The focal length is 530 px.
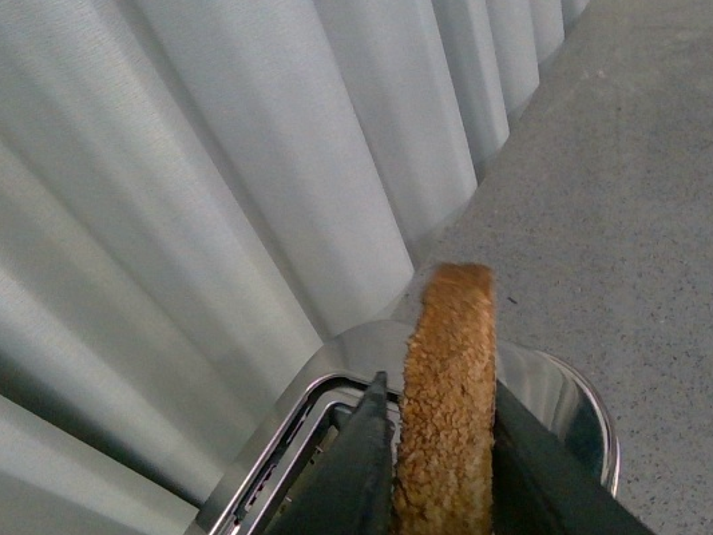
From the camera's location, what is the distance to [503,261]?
52.4cm

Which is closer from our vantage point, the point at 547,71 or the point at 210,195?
the point at 210,195

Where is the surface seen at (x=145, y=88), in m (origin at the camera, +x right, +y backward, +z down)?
(-0.117, -0.297, -0.099)

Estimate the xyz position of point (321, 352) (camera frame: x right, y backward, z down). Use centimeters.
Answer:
(-1.8, -28.6, 4.5)

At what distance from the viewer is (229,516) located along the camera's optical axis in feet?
0.77

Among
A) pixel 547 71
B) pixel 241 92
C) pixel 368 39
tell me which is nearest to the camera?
pixel 241 92

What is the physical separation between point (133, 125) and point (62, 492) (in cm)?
20.9

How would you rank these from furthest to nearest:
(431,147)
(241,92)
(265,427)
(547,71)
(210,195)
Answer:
(547,71), (431,147), (241,92), (210,195), (265,427)

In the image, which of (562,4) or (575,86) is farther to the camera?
(562,4)

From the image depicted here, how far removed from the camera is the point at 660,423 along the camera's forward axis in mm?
364

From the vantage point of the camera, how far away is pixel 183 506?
0.36 meters

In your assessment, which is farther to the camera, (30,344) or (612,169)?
(612,169)

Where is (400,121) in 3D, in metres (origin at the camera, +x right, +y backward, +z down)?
(0.044, -0.522, -0.144)

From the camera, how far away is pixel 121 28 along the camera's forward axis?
28.2cm

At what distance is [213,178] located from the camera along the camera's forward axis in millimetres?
347

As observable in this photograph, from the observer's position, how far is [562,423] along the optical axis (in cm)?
20.7

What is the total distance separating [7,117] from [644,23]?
821 mm

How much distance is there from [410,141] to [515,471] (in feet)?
1.60

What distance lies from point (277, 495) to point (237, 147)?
10.26 inches

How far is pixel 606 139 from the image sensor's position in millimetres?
602

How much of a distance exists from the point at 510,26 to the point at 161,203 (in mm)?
501

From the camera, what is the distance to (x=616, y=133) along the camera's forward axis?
604 millimetres

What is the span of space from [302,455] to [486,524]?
182 mm
